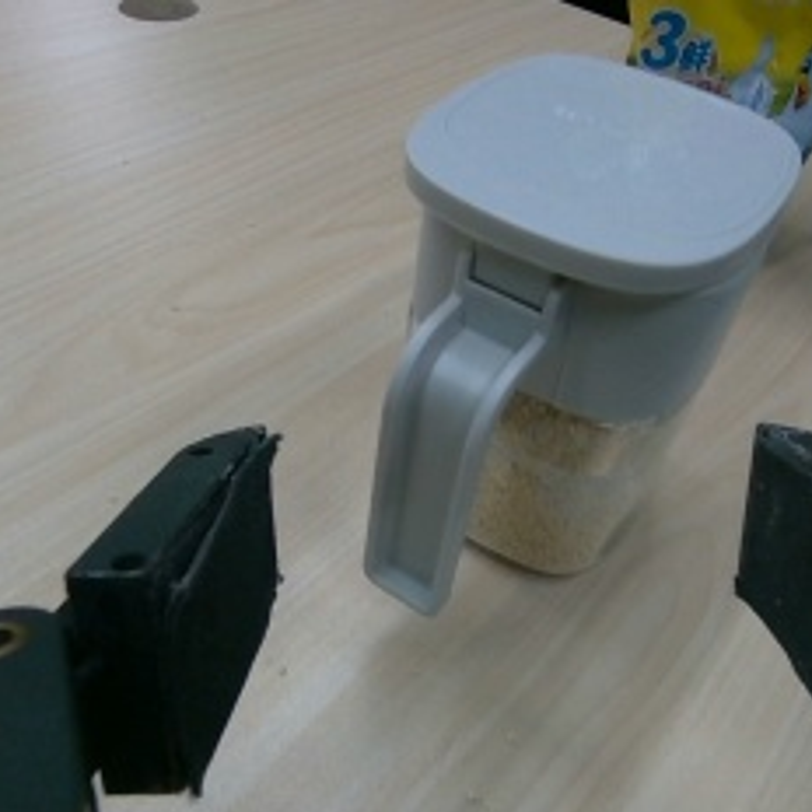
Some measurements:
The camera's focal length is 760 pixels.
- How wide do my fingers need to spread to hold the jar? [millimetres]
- 68 millimetres.
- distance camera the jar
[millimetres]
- 148 millimetres.
